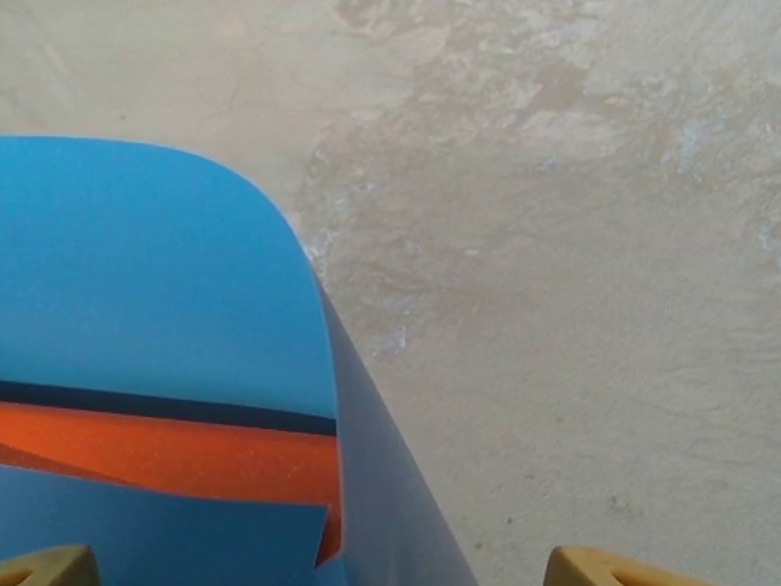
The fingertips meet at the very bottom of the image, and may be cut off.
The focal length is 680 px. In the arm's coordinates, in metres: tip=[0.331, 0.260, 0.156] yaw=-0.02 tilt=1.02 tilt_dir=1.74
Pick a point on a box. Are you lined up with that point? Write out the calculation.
Box: pixel (118, 442)
Spot straight below the gripper: (323, 580)
Offset right in the picture ≈ -0.034 m
Offset up in the picture ≈ 0.022 m
Picture right, in the arm's axes = (cos(yaw), sin(yaw)) = (cos(-0.02), sin(-0.02)) = (1.000, -0.020)
Picture up, in the arm's axes = (-sin(yaw), cos(yaw)) = (0.020, 1.000)
Move = offset right × picture right + offset up × picture up = -0.034 × (1.000, -0.020) + 0.022 × (0.020, 1.000) = (-0.034, 0.023) m
Target = tip + move = (0.331, 0.260) + (-0.034, 0.023) = (0.297, 0.283) m
Length of the move = √((-0.034)² + 0.023²) = 0.041 m
Lined up (within 0.02 m)? 0.041 ≥ 0.02, so no
